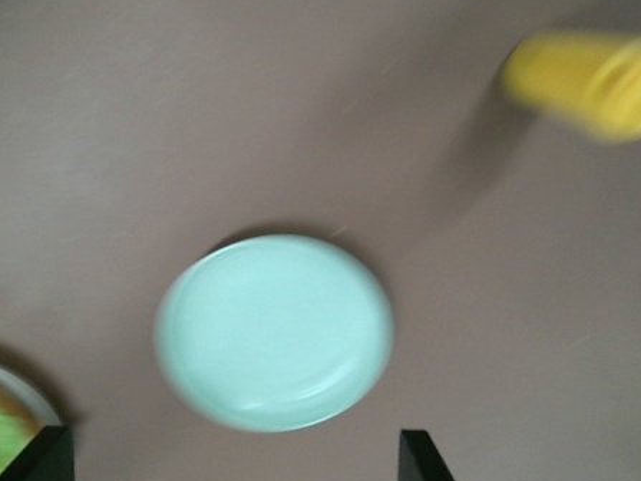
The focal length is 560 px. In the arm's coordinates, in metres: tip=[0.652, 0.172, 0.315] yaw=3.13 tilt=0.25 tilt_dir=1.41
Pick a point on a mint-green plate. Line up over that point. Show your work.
Mint-green plate: pixel (276, 330)
Going straight down, the gripper lands at: (275, 175)
Offset right in the image: about -0.001 m
Offset up in the image: about -0.144 m
Image right, in the arm's axes = (cos(yaw), sin(yaw)) = (cos(3.13), sin(3.13)) = (-1.000, 0.012)
Image up, in the arm's axes = (-sin(yaw), cos(yaw)) = (-0.012, -1.000)
Move = offset right * image right + offset up * image up = -0.001 * (-1.000, 0.012) + (-0.144) * (-0.012, -1.000) = (0.003, 0.144) m
New position = tip + move = (0.652, 0.172) + (0.003, 0.144) = (0.655, 0.316) m
Length of the move = sqrt(0.003^2 + 0.144^2) = 0.144 m
Already lined up (within 0.02 m)? 0.144 >= 0.02, so no
